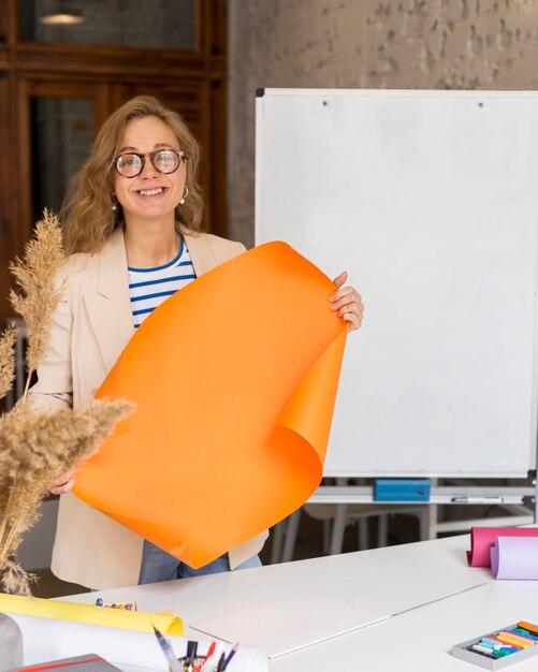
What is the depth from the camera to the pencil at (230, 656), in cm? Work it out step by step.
Edges: (237, 644), (222, 671)
Physical size across the view ≈ 4.1 cm
Size in the image = sqrt((237 - 222)^2 + (671 - 644)^2) = 31 px
Focal length ≈ 920 px
Distance from the camera = focal length * physical size / size in the image = 920 * 4.1 / 31 = 121.7 cm
